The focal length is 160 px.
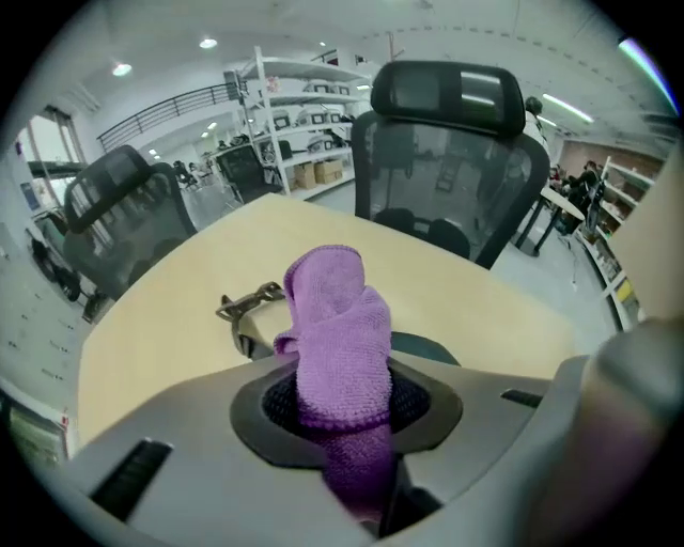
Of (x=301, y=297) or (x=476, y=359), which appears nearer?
(x=301, y=297)

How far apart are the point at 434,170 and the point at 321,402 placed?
47.3 cm

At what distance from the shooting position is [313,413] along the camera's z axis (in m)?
0.066

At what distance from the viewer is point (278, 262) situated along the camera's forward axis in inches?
12.46

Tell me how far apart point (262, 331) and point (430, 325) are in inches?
9.50

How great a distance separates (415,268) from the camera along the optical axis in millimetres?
275

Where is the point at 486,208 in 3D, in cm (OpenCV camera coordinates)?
(34.2, -14.9, 29.1)

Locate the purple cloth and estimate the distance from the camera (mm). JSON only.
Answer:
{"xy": [333, 319], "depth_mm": 91}

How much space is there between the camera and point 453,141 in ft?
0.875

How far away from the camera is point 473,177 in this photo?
280 millimetres

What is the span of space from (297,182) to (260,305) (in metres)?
2.370

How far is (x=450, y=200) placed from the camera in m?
0.338

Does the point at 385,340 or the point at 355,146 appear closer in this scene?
the point at 385,340

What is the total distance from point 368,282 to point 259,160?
2.322 m

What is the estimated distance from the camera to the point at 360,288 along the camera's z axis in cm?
10.6

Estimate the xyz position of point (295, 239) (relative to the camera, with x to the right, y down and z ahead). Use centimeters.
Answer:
(-10.8, -7.4, 36.4)

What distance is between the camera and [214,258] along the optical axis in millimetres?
352

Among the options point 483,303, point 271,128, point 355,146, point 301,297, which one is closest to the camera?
point 301,297
